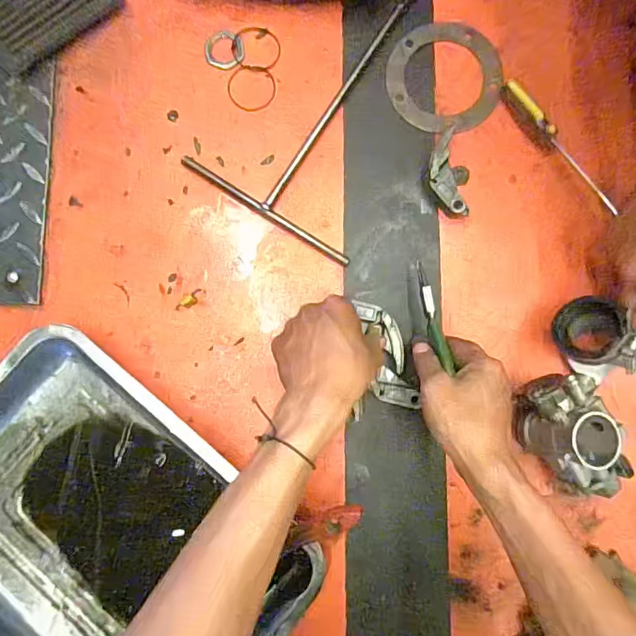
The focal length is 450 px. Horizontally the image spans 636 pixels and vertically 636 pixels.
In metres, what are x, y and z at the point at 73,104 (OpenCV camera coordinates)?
(-0.260, -0.227, 0.480)

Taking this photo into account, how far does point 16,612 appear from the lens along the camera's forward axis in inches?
16.39

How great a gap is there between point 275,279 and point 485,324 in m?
0.216

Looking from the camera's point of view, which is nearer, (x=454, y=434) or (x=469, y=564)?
(x=454, y=434)

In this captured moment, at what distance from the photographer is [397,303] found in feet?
1.474

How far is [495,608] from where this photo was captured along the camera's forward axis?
414 mm

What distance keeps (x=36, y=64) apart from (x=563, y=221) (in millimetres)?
574

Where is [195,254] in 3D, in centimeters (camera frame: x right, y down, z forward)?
(-12.5, -6.5, 46.1)

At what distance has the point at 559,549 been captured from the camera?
0.272 metres

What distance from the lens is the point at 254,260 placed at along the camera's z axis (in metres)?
0.459

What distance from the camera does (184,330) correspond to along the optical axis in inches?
17.78

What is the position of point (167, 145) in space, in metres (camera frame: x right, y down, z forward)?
(-0.157, -0.179, 0.470)

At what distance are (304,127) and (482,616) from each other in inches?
20.05

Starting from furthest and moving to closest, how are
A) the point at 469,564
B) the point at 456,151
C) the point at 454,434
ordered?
1. the point at 456,151
2. the point at 469,564
3. the point at 454,434

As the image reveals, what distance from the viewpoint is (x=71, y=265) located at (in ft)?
1.518

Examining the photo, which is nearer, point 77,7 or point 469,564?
point 469,564

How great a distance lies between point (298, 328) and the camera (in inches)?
13.94

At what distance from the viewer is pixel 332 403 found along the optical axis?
0.313 meters

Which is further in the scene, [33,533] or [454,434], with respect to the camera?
[33,533]

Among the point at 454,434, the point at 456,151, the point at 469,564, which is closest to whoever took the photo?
the point at 454,434

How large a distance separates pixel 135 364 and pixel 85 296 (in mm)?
89

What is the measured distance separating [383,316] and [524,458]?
198 millimetres

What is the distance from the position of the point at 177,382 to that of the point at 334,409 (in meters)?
0.200
